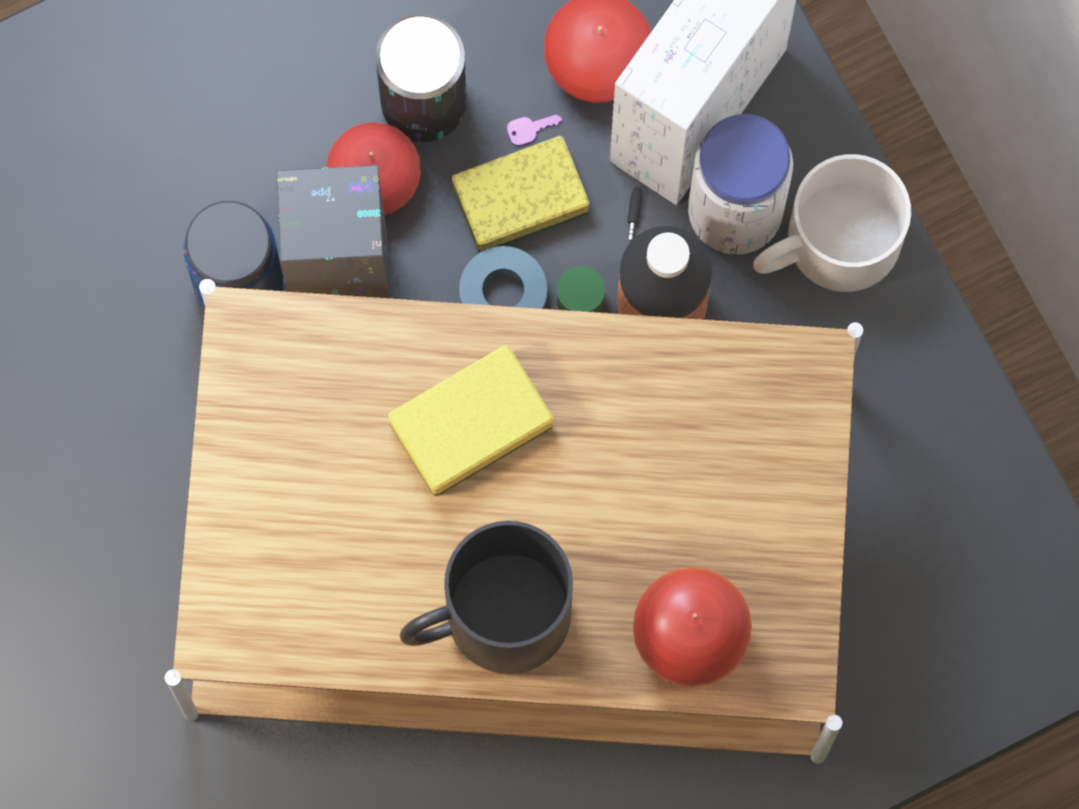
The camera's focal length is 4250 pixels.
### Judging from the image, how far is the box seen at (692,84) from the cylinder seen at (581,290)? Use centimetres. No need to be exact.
I'd say 22 centimeters.

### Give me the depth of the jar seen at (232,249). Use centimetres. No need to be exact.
The jar seen at (232,249) sits about 311 centimeters away.

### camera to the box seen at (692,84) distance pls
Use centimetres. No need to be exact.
Looks like 306 centimeters.

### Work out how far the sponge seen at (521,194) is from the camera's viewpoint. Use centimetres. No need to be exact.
322 centimeters, roughly.

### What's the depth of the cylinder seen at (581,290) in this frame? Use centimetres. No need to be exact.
Roughly 320 centimeters from the viewpoint.

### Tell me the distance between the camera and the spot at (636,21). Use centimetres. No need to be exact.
The spot at (636,21) sits about 321 centimeters away.

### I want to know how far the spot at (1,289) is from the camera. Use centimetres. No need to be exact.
Depth: 323 centimeters.

